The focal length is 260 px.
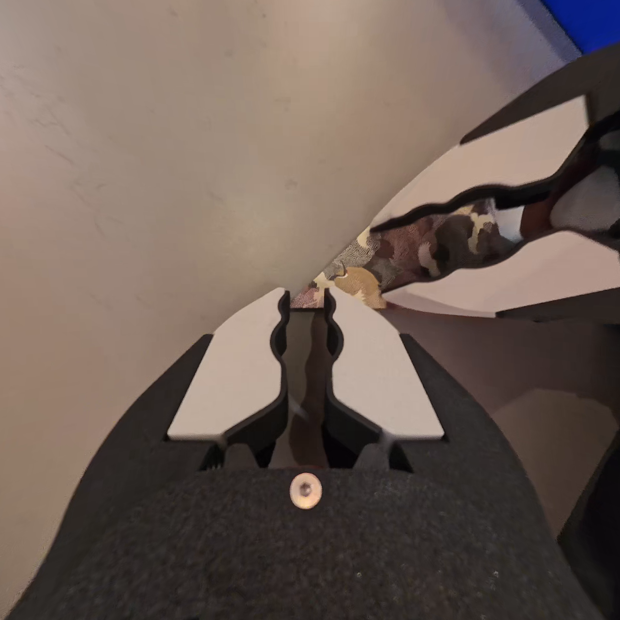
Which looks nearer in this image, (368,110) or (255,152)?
(255,152)

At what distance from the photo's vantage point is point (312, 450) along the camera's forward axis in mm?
138

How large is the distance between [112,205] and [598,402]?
13.29 inches

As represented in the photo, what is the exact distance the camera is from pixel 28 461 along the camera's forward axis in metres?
0.110

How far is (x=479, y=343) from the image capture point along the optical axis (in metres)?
0.173

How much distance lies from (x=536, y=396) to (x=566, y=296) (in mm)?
112

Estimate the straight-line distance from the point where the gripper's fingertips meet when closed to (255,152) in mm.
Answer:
91

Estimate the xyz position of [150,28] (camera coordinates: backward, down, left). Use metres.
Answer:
(-0.152, -0.164, 0.093)

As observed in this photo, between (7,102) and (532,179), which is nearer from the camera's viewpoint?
(532,179)

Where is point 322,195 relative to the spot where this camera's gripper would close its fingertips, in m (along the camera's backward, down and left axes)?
(-0.019, -0.062, -0.009)

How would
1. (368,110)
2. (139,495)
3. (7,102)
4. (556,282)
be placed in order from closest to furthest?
(139,495) → (556,282) → (7,102) → (368,110)

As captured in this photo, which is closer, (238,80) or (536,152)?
(536,152)

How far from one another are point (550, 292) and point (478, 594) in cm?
11.0

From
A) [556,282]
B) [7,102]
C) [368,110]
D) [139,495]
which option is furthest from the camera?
[368,110]

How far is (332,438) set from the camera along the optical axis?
0.141 metres

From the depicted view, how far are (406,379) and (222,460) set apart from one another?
2.13 inches

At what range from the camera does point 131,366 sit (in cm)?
12.4

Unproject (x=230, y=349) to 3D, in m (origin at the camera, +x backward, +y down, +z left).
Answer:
(-0.087, 0.013, 0.027)

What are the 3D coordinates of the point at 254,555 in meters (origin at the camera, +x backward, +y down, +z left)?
(-0.041, 0.039, 0.009)

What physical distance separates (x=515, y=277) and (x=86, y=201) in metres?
0.205

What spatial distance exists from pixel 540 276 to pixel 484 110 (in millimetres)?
182

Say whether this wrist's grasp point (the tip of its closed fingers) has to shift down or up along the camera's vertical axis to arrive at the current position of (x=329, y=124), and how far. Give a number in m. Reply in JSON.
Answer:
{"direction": "up", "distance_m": 0.112}

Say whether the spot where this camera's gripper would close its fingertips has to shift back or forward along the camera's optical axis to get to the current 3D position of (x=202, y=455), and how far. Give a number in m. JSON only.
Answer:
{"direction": "back", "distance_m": 0.085}

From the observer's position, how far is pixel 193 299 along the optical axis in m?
0.136

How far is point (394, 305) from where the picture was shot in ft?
0.533

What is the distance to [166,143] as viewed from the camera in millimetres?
144

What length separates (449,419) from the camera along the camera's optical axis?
0.215 feet
